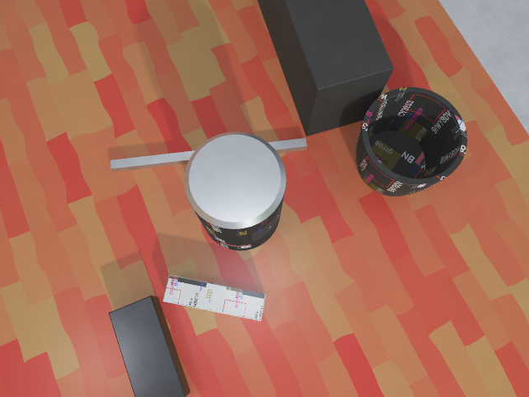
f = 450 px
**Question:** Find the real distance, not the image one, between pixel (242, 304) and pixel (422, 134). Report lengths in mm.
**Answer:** 234 mm

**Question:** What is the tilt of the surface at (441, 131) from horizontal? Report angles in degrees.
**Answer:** 84°

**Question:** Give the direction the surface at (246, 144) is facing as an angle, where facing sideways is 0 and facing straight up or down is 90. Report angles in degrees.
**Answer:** 90°

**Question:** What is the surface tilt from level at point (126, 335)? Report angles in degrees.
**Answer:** 0°

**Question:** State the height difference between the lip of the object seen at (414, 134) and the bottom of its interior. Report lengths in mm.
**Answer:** 65 mm

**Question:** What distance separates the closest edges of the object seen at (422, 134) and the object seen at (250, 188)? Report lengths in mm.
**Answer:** 76 mm

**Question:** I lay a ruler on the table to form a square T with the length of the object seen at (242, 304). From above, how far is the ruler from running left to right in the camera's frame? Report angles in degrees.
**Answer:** 81°

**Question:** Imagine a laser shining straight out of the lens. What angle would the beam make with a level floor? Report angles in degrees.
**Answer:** 75°

